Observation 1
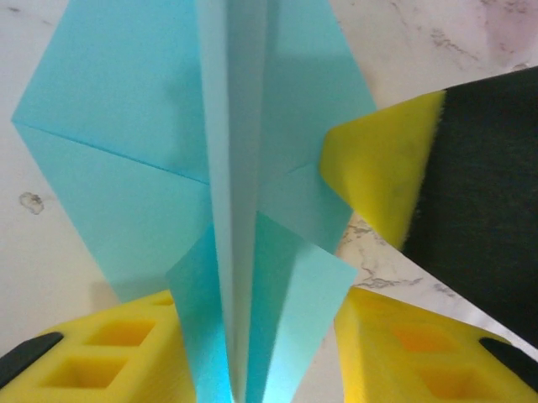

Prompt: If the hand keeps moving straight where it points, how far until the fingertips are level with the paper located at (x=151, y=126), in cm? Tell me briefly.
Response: Around 1.4 cm forward.

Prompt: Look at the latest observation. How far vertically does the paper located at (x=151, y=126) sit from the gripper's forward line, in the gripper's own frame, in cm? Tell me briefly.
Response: Estimate: 4.8 cm up.

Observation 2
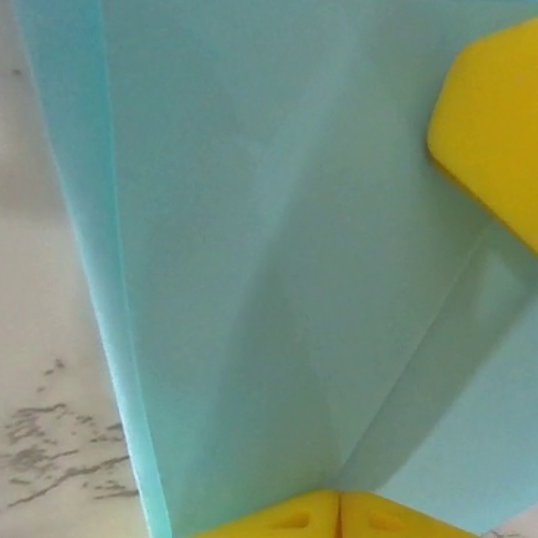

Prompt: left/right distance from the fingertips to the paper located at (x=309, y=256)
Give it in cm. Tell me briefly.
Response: Should be 0.5 cm to the left.

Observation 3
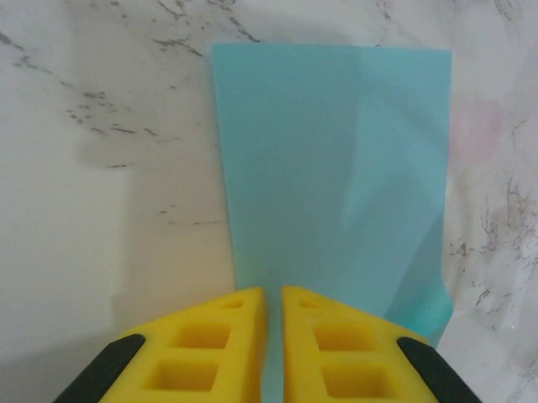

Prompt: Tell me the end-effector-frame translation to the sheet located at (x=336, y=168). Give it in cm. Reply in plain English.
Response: Roughly 1.9 cm to the right, 3.2 cm up and 2.3 cm forward.

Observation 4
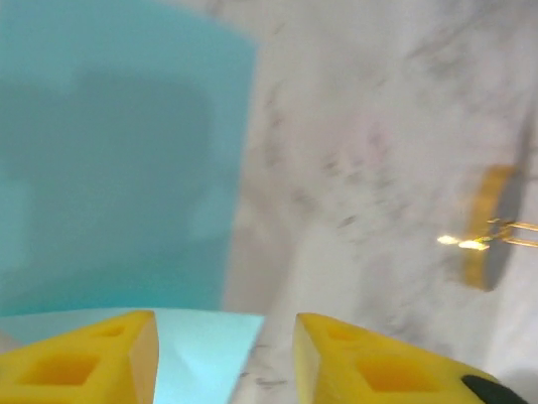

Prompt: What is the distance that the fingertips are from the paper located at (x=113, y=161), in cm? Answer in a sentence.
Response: It measures 7.2 cm.

